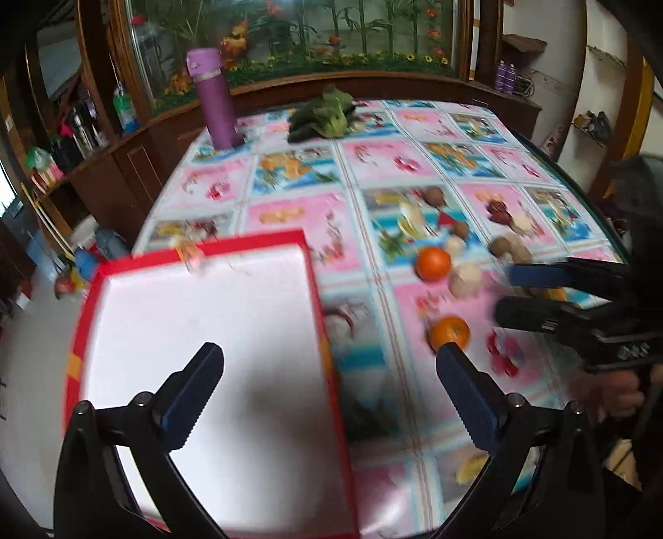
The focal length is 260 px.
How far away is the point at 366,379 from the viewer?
0.565 feet

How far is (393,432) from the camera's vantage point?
146mm

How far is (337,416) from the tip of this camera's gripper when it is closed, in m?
0.055

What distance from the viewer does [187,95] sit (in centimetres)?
88.2

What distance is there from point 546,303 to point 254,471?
0.202 meters

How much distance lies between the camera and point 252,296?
0.216m

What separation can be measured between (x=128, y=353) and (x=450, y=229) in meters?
0.356

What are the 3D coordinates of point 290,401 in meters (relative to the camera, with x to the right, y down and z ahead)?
(-0.027, 0.090, 0.161)

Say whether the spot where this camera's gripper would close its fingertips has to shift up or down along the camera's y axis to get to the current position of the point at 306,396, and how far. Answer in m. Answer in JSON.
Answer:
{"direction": "down", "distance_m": 0.052}

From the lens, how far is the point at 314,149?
381mm

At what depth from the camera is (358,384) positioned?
170 millimetres

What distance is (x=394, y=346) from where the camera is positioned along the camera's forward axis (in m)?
0.186

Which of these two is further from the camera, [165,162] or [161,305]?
[165,162]

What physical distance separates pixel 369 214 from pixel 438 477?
260 mm

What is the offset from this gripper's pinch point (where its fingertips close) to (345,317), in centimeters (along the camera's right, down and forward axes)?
(1.4, 0.1, 7.4)

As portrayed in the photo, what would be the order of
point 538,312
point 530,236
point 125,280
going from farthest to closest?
point 530,236 → point 125,280 → point 538,312

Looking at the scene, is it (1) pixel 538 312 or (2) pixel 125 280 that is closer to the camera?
(1) pixel 538 312

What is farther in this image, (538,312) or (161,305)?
(161,305)

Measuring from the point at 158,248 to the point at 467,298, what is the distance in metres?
0.342

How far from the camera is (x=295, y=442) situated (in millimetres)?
142

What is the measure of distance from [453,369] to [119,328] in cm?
28.2

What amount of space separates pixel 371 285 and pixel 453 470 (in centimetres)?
16.9

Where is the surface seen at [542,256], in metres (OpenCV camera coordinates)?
(0.258, -0.020, 0.227)

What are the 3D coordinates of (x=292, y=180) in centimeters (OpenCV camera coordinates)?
(-4.9, -12.5, 32.8)

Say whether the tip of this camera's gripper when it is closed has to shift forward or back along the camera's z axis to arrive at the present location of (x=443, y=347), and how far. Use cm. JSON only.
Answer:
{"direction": "back", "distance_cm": 2.9}

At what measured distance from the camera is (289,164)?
0.357 m

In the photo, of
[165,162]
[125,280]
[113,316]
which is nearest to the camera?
[113,316]
